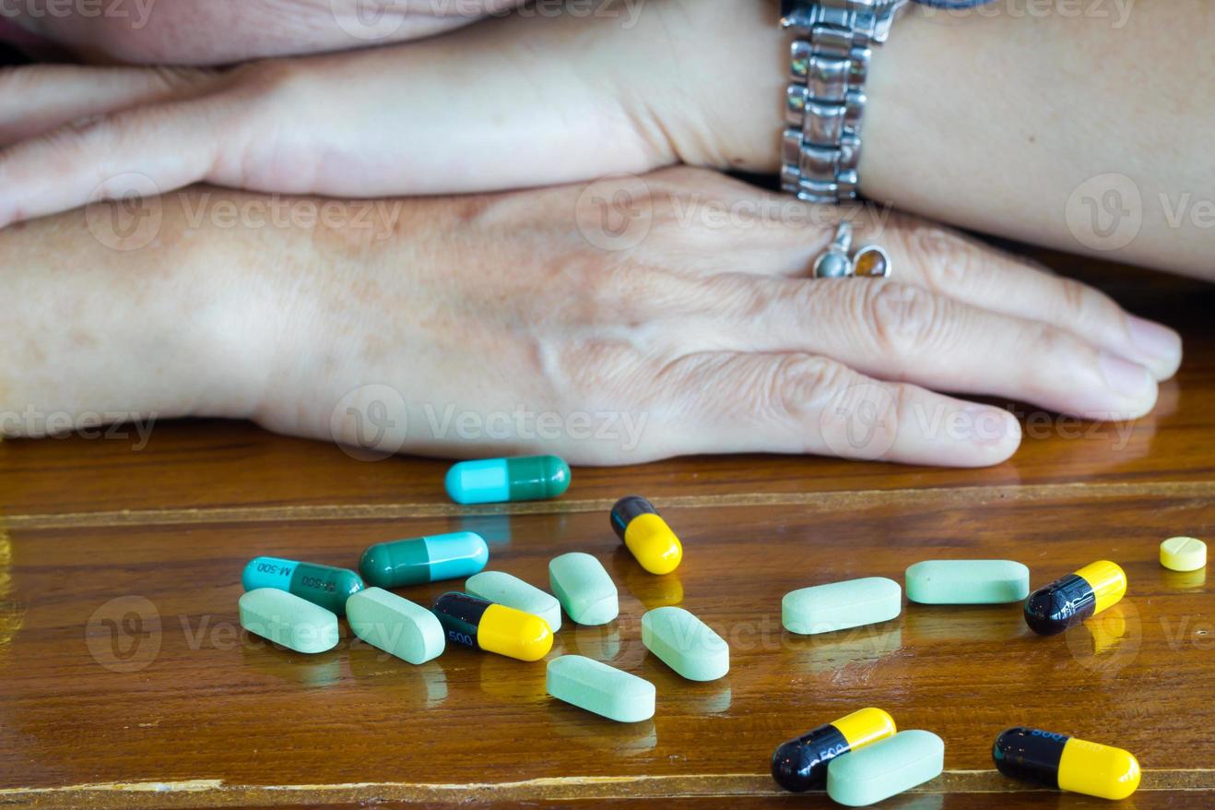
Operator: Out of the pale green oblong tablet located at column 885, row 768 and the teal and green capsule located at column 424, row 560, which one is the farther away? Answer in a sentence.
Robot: The teal and green capsule is further.
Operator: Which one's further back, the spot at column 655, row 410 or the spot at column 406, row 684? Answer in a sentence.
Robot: The spot at column 655, row 410 is farther.
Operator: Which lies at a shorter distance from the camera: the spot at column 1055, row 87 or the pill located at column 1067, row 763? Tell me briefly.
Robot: The pill located at column 1067, row 763.
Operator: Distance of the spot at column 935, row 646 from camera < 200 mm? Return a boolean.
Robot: False
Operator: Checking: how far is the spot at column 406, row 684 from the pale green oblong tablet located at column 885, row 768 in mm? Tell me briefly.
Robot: Approximately 72 mm.
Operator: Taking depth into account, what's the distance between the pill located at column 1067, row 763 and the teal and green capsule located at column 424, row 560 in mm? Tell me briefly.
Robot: Roughly 107 mm.
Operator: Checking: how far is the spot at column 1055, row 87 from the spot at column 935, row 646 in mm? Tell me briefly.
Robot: Around 115 mm.
